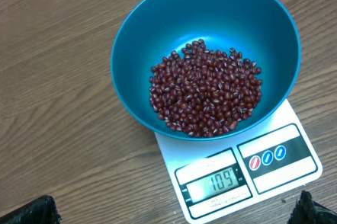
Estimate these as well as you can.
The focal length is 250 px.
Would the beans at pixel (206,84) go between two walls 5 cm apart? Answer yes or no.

no

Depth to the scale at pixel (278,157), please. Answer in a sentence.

The depth is 26.2 cm.

